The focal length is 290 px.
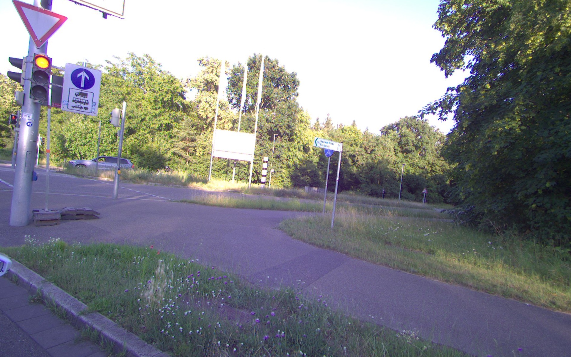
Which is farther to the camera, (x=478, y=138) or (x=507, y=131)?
(x=478, y=138)

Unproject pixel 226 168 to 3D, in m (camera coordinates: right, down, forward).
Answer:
(-9.16, -2.63, 44.77)

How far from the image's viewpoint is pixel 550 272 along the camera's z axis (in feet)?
18.8

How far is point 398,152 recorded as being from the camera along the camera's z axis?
71855 millimetres

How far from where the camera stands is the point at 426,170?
70739 mm

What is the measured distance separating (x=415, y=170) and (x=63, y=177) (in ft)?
255

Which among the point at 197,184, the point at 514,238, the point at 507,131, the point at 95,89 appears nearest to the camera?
the point at 95,89

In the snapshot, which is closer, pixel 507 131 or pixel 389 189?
pixel 507 131

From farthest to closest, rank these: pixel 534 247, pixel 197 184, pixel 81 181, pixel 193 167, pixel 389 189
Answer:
pixel 389 189
pixel 193 167
pixel 197 184
pixel 81 181
pixel 534 247

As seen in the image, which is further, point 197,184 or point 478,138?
point 197,184

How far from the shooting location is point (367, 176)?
64.7m

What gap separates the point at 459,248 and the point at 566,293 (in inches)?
126

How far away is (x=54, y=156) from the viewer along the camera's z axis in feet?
134

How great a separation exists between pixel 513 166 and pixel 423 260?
6281 mm

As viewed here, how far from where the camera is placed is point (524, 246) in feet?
25.5

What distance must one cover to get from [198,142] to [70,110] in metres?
40.9

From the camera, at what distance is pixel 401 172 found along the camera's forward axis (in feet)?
218

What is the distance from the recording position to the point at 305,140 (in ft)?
178

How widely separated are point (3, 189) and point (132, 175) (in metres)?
9.54

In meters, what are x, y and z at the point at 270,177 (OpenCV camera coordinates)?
(-2.71, -1.40, 47.59)

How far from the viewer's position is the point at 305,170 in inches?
2101

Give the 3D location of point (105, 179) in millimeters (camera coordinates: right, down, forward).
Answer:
(-11247, -425, 18236)

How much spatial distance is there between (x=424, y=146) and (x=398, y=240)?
7016cm
